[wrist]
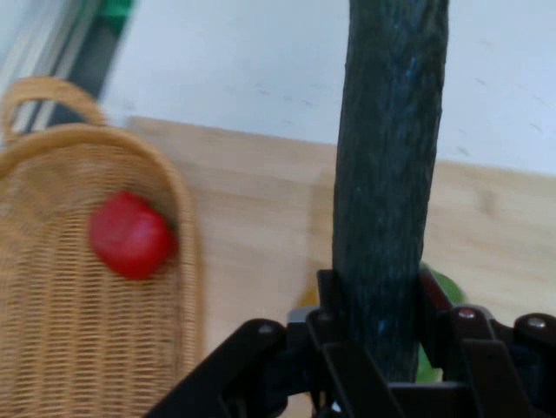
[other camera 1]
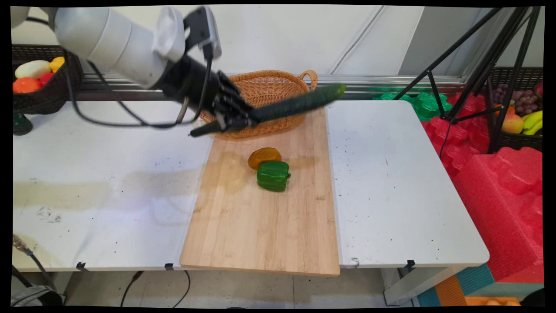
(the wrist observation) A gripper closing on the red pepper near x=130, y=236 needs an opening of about 0.075 metres.
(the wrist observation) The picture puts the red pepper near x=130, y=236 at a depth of 0.444 metres.
